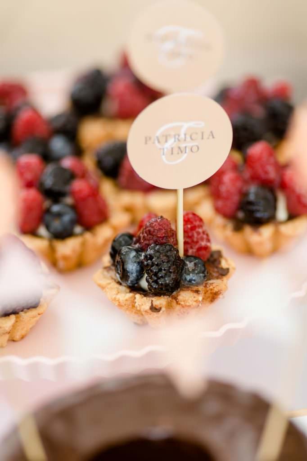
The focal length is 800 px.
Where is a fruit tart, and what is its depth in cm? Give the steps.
Position in the image: (163, 271)
Opposite edges: (95, 282), (231, 261)
Span in the image = √((231 - 95)² + (282 - 261)²) = 138 px
Physical span ≈ 5.5 cm
Depth = focal length · physical span / span in the image = 800 · 5.5 / 138 = 31.9 cm
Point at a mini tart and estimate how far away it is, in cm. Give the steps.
Position in the image: (169, 303)
Opposite edges: (110, 299), (226, 286)
Span in the image = √((226 - 110)² + (299 - 286)²) = 117 px
Physical span ≈ 4.7 cm
Depth = focal length · physical span / span in the image = 800 · 4.7 / 117 = 32.1 cm
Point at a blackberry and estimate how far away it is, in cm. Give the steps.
Position in the image: (162, 268)
Opposite edges: (161, 245), (164, 294)
Span in the image = √((164 - 161)² + (294 - 245)²) = 49 px
Physical span ≈ 1.9 cm
Depth = focal length · physical span / span in the image = 800 · 1.9 / 49 = 31.0 cm
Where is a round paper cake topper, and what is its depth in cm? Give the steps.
Position in the image: (179, 141)
Opposite edges: (132, 163), (227, 118)
Span in the image = √((227 - 132)² + (163 - 118)²) = 105 px
Physical span ≈ 4.0 cm
Depth = focal length · physical span / span in the image = 800 · 4.0 / 105 = 30.5 cm
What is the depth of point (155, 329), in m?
0.328
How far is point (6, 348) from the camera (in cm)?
31.8
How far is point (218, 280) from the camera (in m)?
0.329
